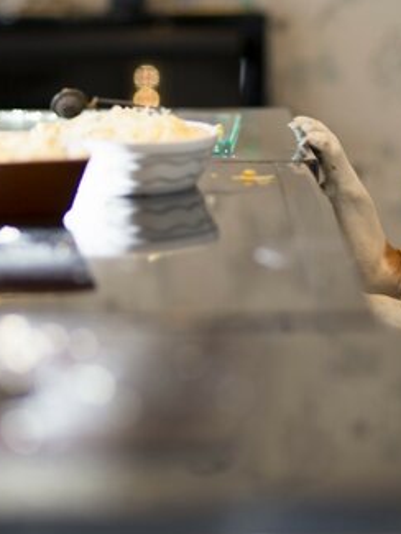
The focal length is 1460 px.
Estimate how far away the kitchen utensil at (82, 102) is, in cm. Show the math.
Edge pixels: (50, 105), (147, 106)
True size ≈ 12.0 cm
Size in pixels = √((147 - 50)² + (106 - 105)²) = 97 px
Distance = focal length × true size / size in pixels = 1460 × 12.0 / 97 = 180.6 cm
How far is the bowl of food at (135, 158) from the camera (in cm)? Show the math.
Edge pixels: (67, 138), (217, 128)
True size ≈ 13.8 cm
Size in pixels = √((217 - 67)² + (138 - 128)²) = 150 px
Distance = focal length × true size / size in pixels = 1460 × 13.8 / 150 = 134.3 cm
